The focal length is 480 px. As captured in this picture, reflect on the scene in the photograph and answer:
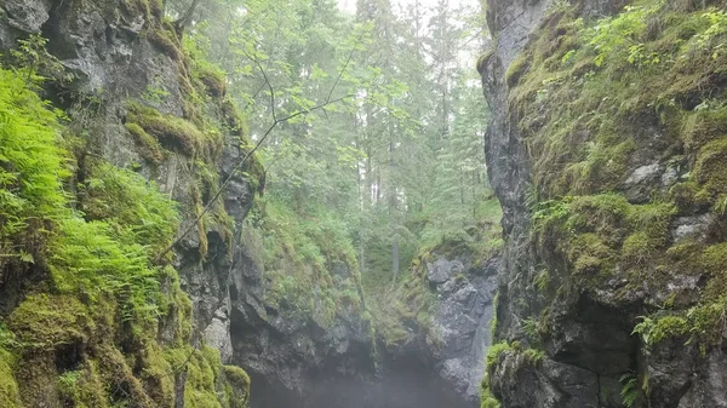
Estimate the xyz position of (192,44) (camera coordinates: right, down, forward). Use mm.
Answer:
(-4013, -3743, 11297)

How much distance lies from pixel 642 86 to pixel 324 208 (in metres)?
16.6

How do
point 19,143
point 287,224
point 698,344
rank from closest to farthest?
point 19,143, point 698,344, point 287,224

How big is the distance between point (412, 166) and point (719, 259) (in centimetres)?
2061

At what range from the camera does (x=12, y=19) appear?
18.1 ft

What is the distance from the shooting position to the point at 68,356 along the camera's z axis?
3.95 metres

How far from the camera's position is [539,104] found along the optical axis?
9633 millimetres

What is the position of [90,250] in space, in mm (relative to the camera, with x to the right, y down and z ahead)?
(-2503, 422, 4422)

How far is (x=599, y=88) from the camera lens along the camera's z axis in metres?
7.88

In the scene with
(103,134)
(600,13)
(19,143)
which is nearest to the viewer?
(19,143)

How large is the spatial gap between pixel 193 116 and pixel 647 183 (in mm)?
7829

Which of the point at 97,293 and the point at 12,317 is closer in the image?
the point at 12,317

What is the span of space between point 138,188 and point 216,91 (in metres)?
5.93

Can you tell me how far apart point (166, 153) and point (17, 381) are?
200 inches

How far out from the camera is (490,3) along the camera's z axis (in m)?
13.8

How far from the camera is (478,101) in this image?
875 inches

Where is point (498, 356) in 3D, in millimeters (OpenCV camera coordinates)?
(2720, 3074, 9719)

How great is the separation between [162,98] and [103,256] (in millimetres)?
4748

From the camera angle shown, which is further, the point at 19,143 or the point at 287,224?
the point at 287,224

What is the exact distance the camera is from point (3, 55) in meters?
5.23

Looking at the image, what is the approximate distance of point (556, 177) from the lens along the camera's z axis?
26.3 ft

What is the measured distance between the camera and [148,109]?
8.12 m
